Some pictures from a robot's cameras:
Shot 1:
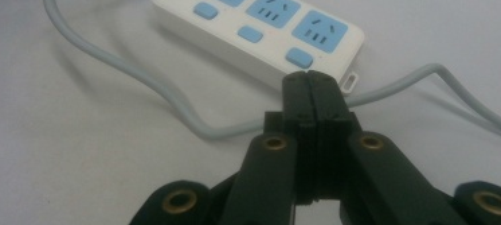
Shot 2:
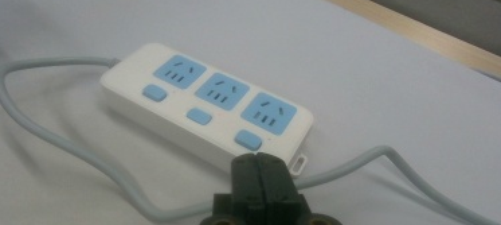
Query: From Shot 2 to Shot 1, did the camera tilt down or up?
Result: Down.
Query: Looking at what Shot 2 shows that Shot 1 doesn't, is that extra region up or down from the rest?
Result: Up.
